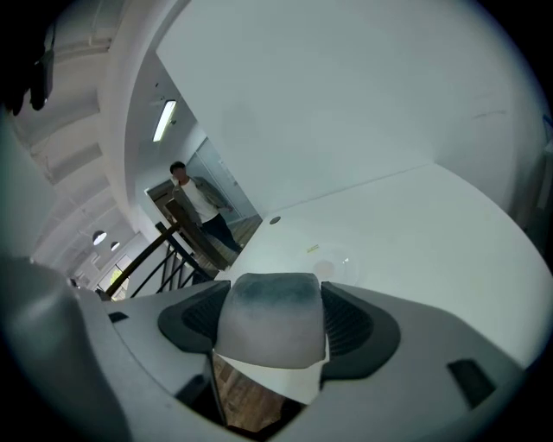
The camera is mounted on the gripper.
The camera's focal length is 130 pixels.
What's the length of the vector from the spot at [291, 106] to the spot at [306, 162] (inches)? That's roughly 9.2 inches.
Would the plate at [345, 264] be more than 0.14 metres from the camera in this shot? yes
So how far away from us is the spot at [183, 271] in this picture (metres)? Around 3.108 metres.
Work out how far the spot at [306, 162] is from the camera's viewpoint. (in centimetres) The depth is 51.9 centimetres.
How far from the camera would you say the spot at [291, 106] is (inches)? Around 15.9 inches.
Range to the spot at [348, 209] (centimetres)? It's about 40.4 centimetres away.
